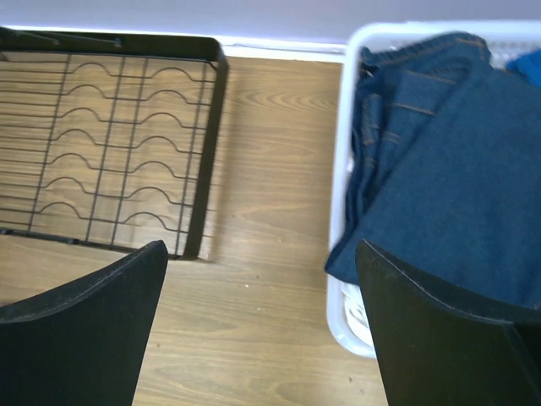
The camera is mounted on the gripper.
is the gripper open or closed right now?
it's open
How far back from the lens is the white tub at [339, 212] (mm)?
328
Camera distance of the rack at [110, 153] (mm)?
486
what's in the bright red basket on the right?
the basket is white, with denim in it
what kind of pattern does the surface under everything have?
it has a brown wood grain pattern with a few darker knots.
